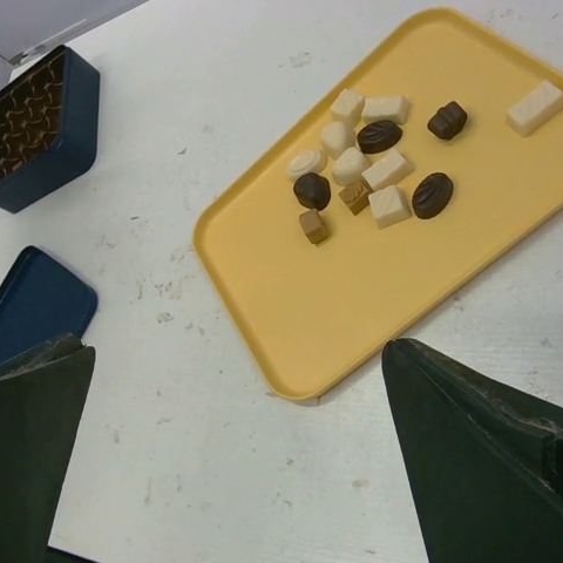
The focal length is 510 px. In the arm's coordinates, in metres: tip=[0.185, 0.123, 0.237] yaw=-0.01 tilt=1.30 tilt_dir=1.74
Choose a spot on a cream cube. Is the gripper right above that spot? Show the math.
Cream cube: pixel (388, 202)
Going straight down, the gripper lands at: (437, 418)
Error right in the image ≈ -0.012 m
Error up in the image ≈ 0.161 m
Image right, in the arm's axes = (cos(yaw), sin(yaw)) = (cos(-0.01), sin(-0.01)) = (1.000, -0.010)
Image up, in the arm's axes = (-sin(yaw), cos(yaw)) = (0.010, 1.000)
Move = error right × image right + error up × image up = -0.012 × (1.000, -0.010) + 0.161 × (0.010, 1.000) = (-0.010, 0.161) m
Goal = tip + move = (0.185, 0.123) + (-0.010, 0.161) = (0.175, 0.284) m
Length of the move = √((-0.010)² + 0.161²) = 0.161 m
Lined up (within 0.02 m)? 0.161 ≥ 0.02, so no
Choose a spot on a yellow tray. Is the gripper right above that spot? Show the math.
Yellow tray: pixel (323, 299)
Going straight down, the gripper lands at: (437, 418)
Error right in the image ≈ -0.077 m
Error up in the image ≈ 0.098 m
Image right, in the arm's axes = (cos(yaw), sin(yaw)) = (cos(-0.01), sin(-0.01)) = (1.000, -0.010)
Image up, in the arm's axes = (-sin(yaw), cos(yaw)) = (0.010, 1.000)
Move = error right × image right + error up × image up = -0.077 × (1.000, -0.010) + 0.098 × (0.010, 1.000) = (-0.076, 0.099) m
Goal = tip + move = (0.185, 0.123) + (-0.076, 0.099) = (0.109, 0.222) m
Length of the move = √((-0.076)² + 0.099²) = 0.125 m
Lined up (within 0.02 m)? 0.125 ≥ 0.02, so no
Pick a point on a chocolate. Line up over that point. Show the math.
Chocolate: pixel (378, 137)
Going straight down, the gripper lands at: (437, 418)
Error right in the image ≈ -0.014 m
Error up in the image ≈ 0.224 m
Image right, in the arm's axes = (cos(yaw), sin(yaw)) = (cos(-0.01), sin(-0.01)) = (1.000, -0.010)
Image up, in the arm's axes = (-sin(yaw), cos(yaw)) = (0.010, 1.000)
Move = error right × image right + error up × image up = -0.014 × (1.000, -0.010) + 0.224 × (0.010, 1.000) = (-0.012, 0.224) m
Goal = tip + move = (0.185, 0.123) + (-0.012, 0.224) = (0.173, 0.347) m
Length of the move = √((-0.012)² + 0.224²) = 0.224 m
Already lined up (within 0.02 m)? 0.224 ≥ 0.02, so no
